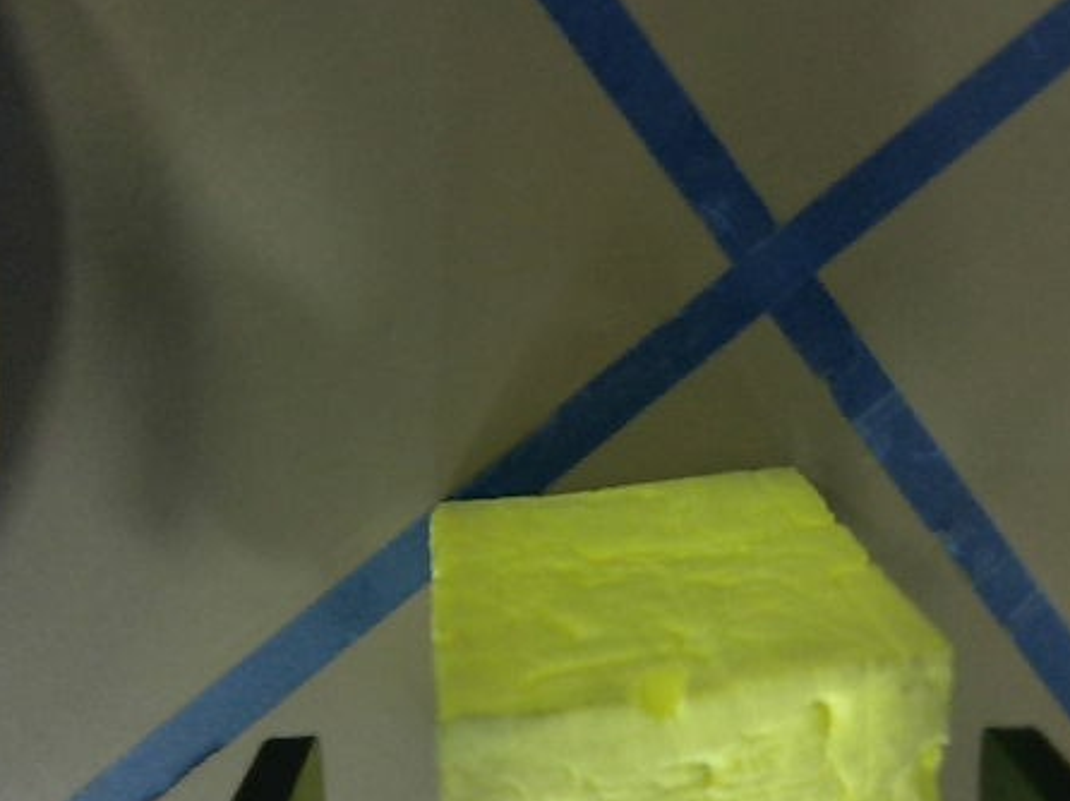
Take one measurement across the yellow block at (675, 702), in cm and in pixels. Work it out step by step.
Real span ≈ 6.1 cm
Endpoints: (437, 702), (951, 702)
Apparent span = 951 − 437 = 514 px
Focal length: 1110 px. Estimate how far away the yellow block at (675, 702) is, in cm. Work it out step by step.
Depth = focal length × real span ÷ apparent span = 1110 × 6.1 ÷ 514 = 13.2 cm
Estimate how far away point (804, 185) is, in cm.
17.7
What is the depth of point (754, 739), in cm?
13.1
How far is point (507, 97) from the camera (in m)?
0.167
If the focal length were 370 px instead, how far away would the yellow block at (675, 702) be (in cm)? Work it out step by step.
Depth = focal length × real span ÷ apparent span = 370 × 6.1 ÷ 514 = 4.4 cm
